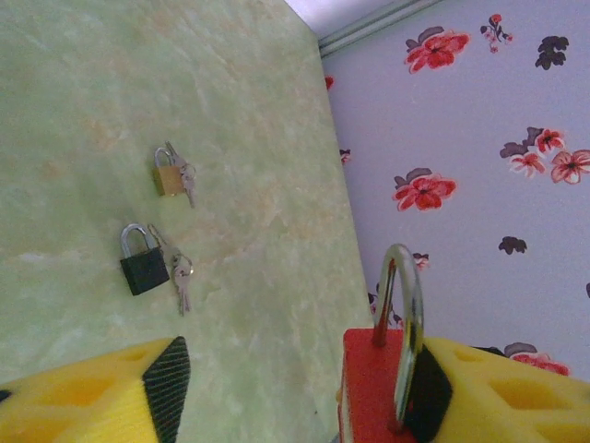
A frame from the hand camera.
For alignment with the black padlock at (x=144, y=268), would you move the gripper left or right? Tell me briefly.
Confirmed: left.
left/right distance from the fingertips to the small brass padlock at (x=167, y=175)
Tell me briefly.
It's 11.5 centimetres left.
Work out how far the small brass padlock at (x=167, y=175) is from the camera's viewpoint. Tell me briefly.
Roughly 30.9 centimetres.
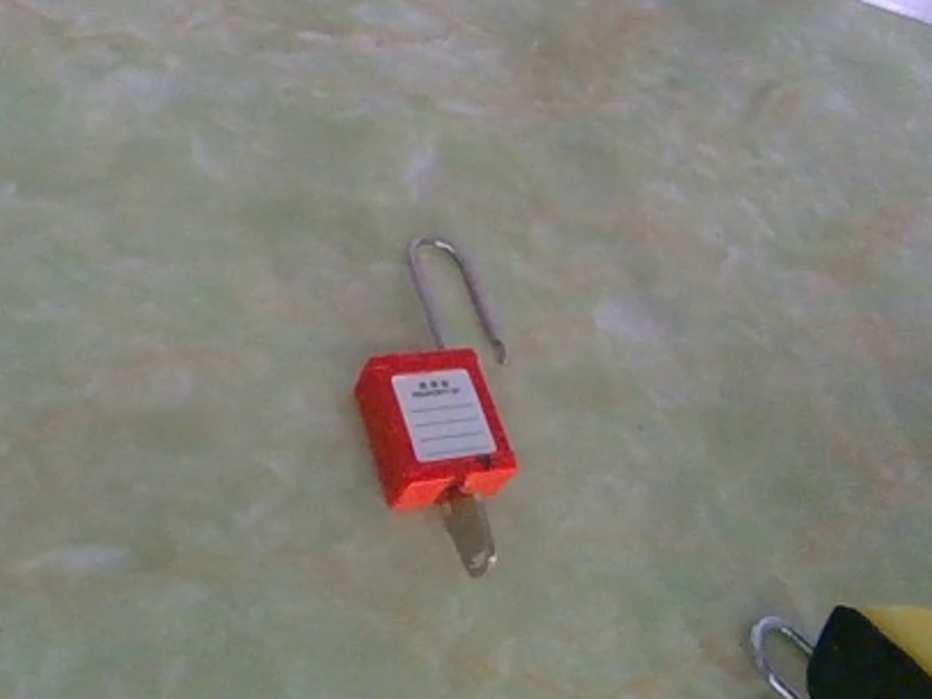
For alignment with the red padlock at (x=429, y=411), would you move the gripper left or right? Tell me briefly.
Confirmed: right.
Work out how far the red padlock at (x=429, y=411) is from the camera's viewpoint. Tell me briefly.
Roughly 28.1 centimetres.
